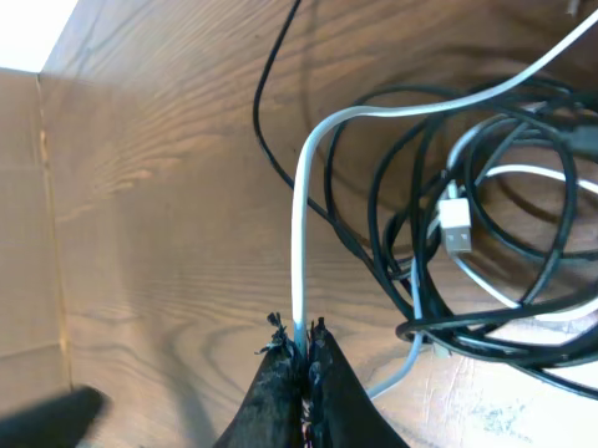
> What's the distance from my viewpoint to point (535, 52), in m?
0.196
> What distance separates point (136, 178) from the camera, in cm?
53.3
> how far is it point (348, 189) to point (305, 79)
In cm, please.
9.3
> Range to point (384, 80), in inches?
10.1
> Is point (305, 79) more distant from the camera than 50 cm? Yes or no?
No.
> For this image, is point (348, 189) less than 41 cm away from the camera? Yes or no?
Yes.
